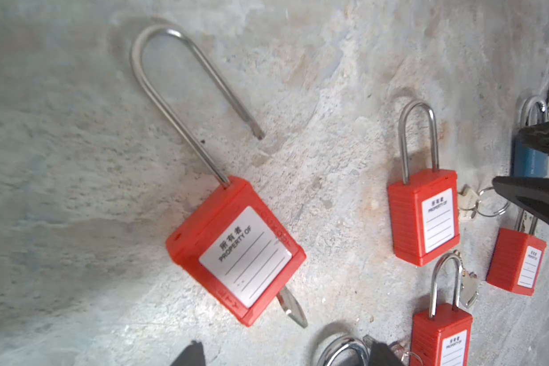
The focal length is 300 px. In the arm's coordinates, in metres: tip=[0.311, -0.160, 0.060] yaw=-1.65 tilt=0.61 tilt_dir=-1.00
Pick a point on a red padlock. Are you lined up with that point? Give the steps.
Red padlock: pixel (236, 246)
Where the gripper would land if lowered straight down: (245, 312)
Gap right in the picture: about -0.004 m
Gap up in the picture: about 0.026 m
Picture right, in the arm's axes = (cos(yaw), sin(yaw)) = (cos(-1.65), sin(-1.65)) = (-0.079, -0.997)
Picture up, in the arm's axes = (-sin(yaw), cos(yaw)) = (0.997, -0.079)
Move = gap right * picture right + gap up * picture up = -0.004 * (-0.079, -0.997) + 0.026 * (0.997, -0.079) = (0.026, 0.002) m
Target = tip + move = (0.311, -0.160) + (0.026, 0.002) = (0.337, -0.158) m
Length of the move = sqrt(0.026^2 + 0.002^2) = 0.026 m
Lined up (within 0.02 m)? 0.026 >= 0.02, so no
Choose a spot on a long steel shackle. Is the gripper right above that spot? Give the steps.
Long steel shackle: pixel (162, 104)
Where the gripper would land if lowered straight down: (245, 312)
Gap right in the picture: about -0.026 m
Gap up in the picture: about 0.078 m
Picture right, in the arm's axes = (cos(yaw), sin(yaw)) = (cos(-1.65), sin(-1.65)) = (-0.079, -0.997)
Picture up, in the arm's axes = (-sin(yaw), cos(yaw)) = (0.997, -0.079)
Move = gap right * picture right + gap up * picture up = -0.026 * (-0.079, -0.997) + 0.078 * (0.997, -0.079) = (0.080, 0.020) m
Target = tip + move = (0.311, -0.160) + (0.080, 0.020) = (0.391, -0.140) m
Length of the move = sqrt(0.080^2 + 0.020^2) = 0.082 m
Lined up (within 0.02 m)? 0.082 >= 0.02, so no
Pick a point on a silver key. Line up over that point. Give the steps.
Silver key: pixel (293, 310)
Where the gripper would land if lowered straight down: (245, 312)
Gap right in the picture: about 0.034 m
Gap up in the picture: about -0.017 m
Picture right, in the arm's axes = (cos(yaw), sin(yaw)) = (cos(-1.65), sin(-1.65)) = (-0.079, -0.997)
Picture up, in the arm's axes = (-sin(yaw), cos(yaw)) = (0.997, -0.079)
Move = gap right * picture right + gap up * picture up = 0.034 * (-0.079, -0.997) + (-0.017) * (0.997, -0.079) = (-0.020, -0.033) m
Target = tip + move = (0.311, -0.160) + (-0.020, -0.033) = (0.291, -0.193) m
Length of the move = sqrt((-0.020)^2 + (-0.033)^2) = 0.039 m
Lined up to begin with (within 0.02 m)? 0.039 >= 0.02, so no
